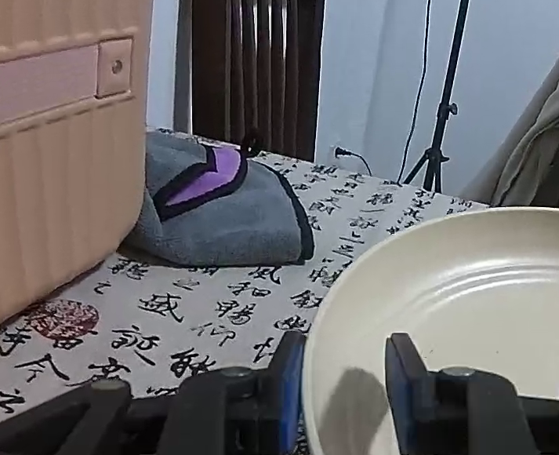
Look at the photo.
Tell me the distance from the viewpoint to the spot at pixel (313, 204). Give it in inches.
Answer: 19.2
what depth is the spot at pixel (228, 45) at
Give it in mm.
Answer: 691
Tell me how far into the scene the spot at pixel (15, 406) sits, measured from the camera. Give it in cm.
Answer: 23.9
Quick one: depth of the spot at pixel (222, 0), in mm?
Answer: 652
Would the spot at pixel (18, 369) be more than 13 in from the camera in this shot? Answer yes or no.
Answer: No.
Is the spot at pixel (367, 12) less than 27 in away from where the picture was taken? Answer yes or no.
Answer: No.
